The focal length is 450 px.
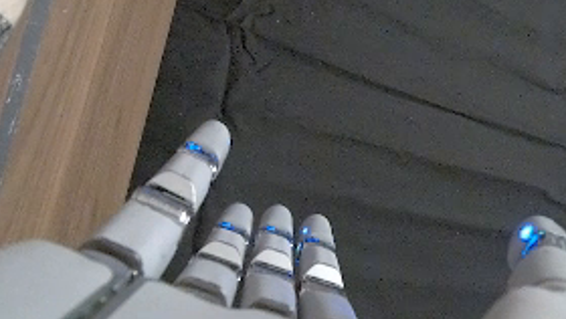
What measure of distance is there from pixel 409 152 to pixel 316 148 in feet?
0.49

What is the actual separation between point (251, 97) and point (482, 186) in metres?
0.39

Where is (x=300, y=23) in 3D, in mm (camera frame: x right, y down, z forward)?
(30, -181, 674)

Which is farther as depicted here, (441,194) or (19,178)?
(441,194)

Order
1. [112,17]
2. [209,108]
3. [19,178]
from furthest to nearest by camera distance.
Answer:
1. [209,108]
2. [112,17]
3. [19,178]

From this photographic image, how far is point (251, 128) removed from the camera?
64.0 cm

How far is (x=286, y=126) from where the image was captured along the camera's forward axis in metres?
0.65

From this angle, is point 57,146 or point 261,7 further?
point 261,7

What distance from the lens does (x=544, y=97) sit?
0.73 m

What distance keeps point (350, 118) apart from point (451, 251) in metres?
0.26

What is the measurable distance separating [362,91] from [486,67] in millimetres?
228

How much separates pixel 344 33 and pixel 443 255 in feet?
1.16

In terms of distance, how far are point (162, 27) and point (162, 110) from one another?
0.407ft

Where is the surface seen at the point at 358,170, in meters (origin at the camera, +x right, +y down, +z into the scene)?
(0.117, 0.016, 0.665)

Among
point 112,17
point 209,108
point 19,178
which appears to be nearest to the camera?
point 19,178

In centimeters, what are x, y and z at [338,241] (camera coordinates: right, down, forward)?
(8.4, 11.2, 64.7)

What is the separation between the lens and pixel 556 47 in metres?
0.74

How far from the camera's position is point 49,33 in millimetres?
297

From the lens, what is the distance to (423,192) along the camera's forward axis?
0.68 m

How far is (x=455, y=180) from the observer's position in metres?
0.69

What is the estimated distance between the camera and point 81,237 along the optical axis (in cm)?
41.4

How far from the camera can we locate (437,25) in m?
0.72

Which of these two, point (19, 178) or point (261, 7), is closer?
point (19, 178)
